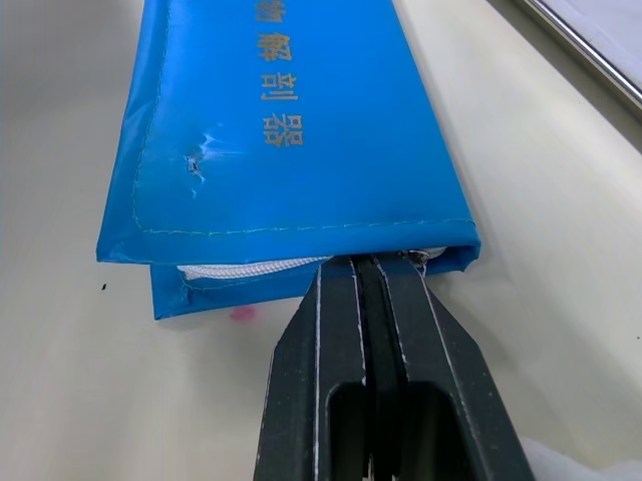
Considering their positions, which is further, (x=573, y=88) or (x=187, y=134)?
(x=573, y=88)

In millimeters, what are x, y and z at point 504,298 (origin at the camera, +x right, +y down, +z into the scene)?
(56, 18, 120)

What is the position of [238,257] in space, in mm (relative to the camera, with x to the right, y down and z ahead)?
(-18, 4, 88)

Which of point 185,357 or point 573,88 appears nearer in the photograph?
point 185,357

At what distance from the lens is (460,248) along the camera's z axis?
0.346 feet

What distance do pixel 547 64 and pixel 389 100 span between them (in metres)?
0.105

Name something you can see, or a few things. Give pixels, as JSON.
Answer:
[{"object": "white plush toy", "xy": [547, 466]}]

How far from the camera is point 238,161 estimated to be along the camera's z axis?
10.3cm

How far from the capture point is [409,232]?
0.304ft

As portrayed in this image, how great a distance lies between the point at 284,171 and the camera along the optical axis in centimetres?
10.2

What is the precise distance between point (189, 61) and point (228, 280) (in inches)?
2.80

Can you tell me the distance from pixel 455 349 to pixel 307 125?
74 mm

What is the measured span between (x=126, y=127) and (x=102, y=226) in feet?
0.115

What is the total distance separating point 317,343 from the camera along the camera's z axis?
6.2 cm

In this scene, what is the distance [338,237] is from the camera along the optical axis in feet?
0.299

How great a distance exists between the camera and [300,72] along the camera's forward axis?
0.123 meters

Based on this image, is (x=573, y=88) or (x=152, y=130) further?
(x=573, y=88)

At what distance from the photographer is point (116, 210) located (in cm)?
9.2
